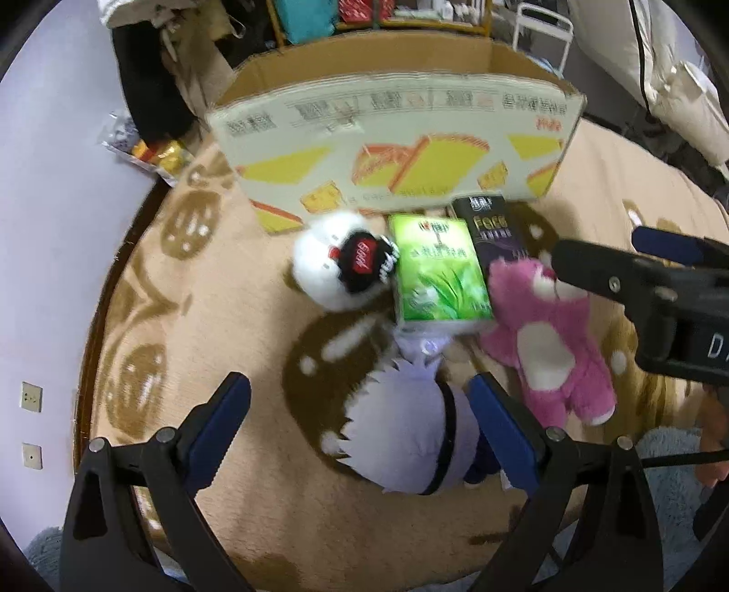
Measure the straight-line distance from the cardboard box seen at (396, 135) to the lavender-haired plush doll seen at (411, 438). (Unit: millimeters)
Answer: 164
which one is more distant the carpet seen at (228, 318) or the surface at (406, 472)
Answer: carpet seen at (228, 318)
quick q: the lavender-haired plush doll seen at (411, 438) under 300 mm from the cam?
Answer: Yes
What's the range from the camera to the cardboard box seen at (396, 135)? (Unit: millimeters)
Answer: 144
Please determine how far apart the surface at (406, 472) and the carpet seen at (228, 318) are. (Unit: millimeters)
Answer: 160
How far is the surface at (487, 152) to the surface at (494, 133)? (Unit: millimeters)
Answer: 17
